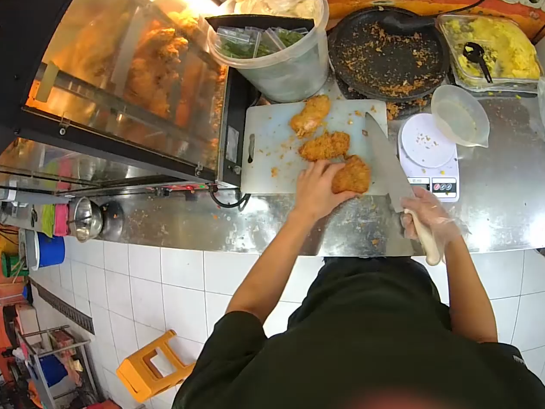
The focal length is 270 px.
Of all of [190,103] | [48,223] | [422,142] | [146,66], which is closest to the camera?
[146,66]

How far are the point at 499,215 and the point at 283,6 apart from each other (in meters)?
0.66

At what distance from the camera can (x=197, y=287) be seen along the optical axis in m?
1.73

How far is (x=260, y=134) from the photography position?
65.2 cm

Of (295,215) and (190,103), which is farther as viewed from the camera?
(190,103)

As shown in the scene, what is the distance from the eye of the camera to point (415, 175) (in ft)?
1.67

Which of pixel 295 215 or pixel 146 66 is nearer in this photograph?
pixel 146 66

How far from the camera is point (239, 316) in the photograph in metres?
0.42

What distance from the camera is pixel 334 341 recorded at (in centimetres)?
28.3

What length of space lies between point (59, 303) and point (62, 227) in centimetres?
290.1

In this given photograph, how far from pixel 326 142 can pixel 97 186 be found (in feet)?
2.32

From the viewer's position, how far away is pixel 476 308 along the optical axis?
0.32m

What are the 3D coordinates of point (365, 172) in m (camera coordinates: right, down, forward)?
(0.194, -0.066, 0.530)

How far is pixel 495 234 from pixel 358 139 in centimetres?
39.9

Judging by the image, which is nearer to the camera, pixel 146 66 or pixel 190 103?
pixel 146 66

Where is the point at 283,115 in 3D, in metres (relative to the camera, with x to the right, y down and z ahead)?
(0.024, -0.221, 0.636)

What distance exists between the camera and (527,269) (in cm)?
98.1

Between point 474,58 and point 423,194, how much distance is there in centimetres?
38.9

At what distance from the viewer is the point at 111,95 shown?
0.968ft

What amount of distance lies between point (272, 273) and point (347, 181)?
253 millimetres

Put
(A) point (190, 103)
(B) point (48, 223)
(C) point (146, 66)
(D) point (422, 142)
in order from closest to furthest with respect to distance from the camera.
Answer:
(C) point (146, 66) < (D) point (422, 142) < (A) point (190, 103) < (B) point (48, 223)

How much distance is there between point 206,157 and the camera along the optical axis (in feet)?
1.85

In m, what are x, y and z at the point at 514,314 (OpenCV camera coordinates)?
(1.413, 0.660, 0.973)
